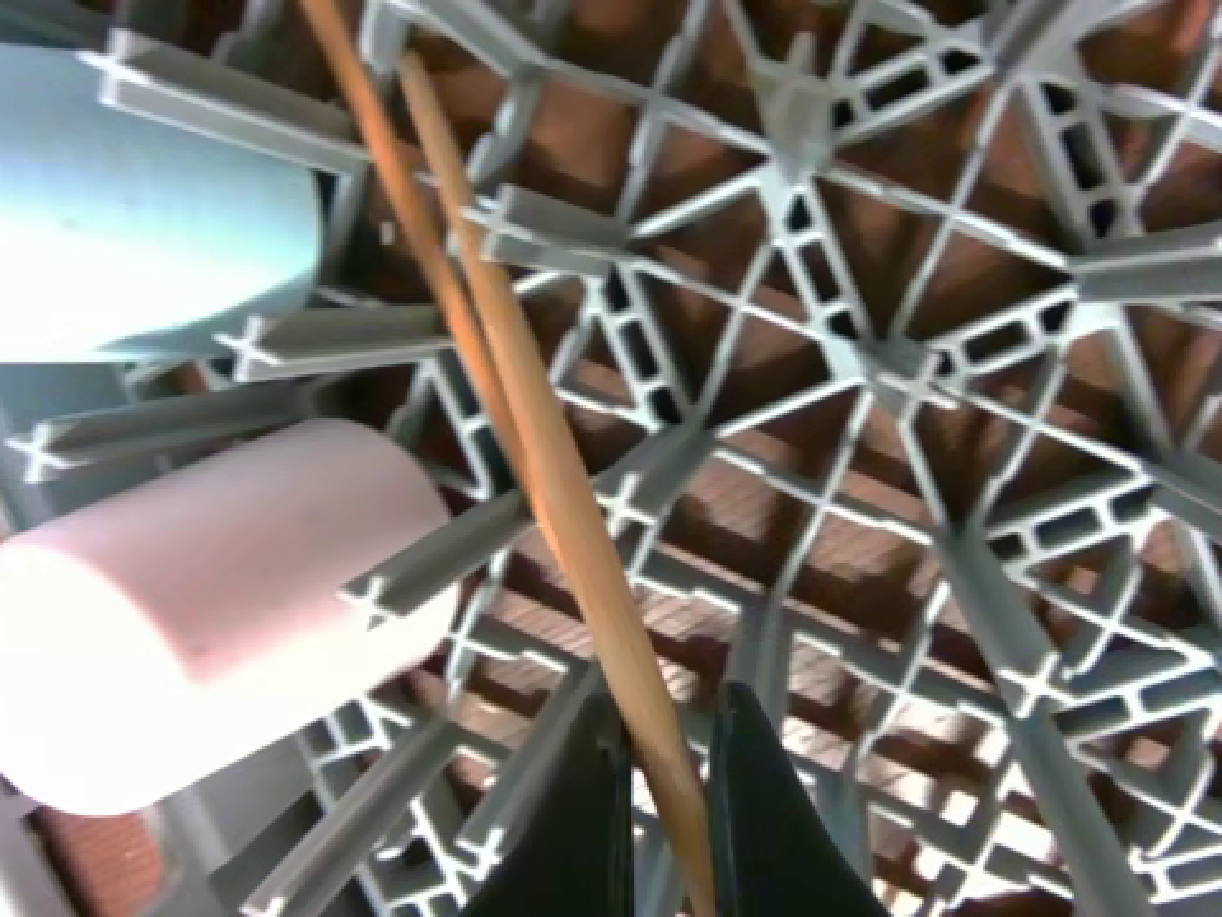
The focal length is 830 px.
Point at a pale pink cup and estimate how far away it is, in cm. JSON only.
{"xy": [154, 635], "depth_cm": 14.9}
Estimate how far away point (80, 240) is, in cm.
15.6
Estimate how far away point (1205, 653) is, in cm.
19.7
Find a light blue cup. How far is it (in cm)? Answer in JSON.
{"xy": [92, 233], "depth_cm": 15.9}
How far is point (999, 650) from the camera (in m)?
0.15
